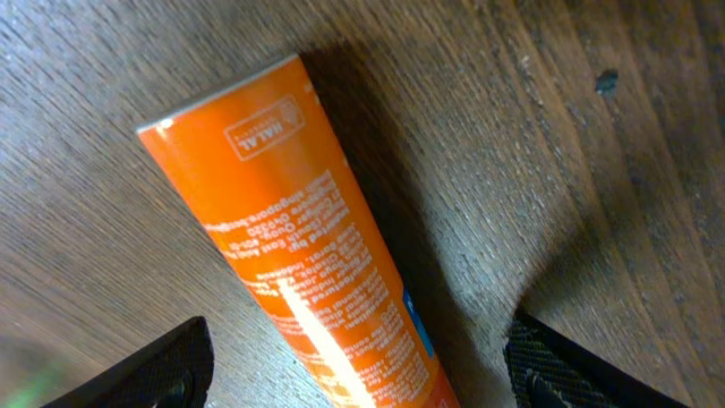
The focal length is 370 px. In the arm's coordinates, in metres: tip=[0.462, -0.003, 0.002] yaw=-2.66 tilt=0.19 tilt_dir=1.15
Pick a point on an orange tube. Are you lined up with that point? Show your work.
Orange tube: at (245, 151)
Spot straight below the gripper: (366, 303)
Gap right in the picture ≈ -0.013 m
Gap up in the picture ≈ 0.059 m
Picture right, in the arm's axes = (cos(yaw), sin(yaw)) = (cos(-2.66), sin(-2.66)) = (-0.886, -0.463)
Picture up, in the arm's axes = (-sin(yaw), cos(yaw)) = (0.463, -0.886)
Move = gap right · picture right + gap up · picture up = -0.013 · (-0.886, -0.463) + 0.059 · (0.463, -0.886) = (0.039, -0.046) m
New position = tip + move = (0.462, -0.003) + (0.039, -0.046) = (0.501, -0.049) m
Length of the move = √(0.039² + (-0.046)²) = 0.060 m
Lined up (within 0.02 m)? 0.060 ≥ 0.02, so no
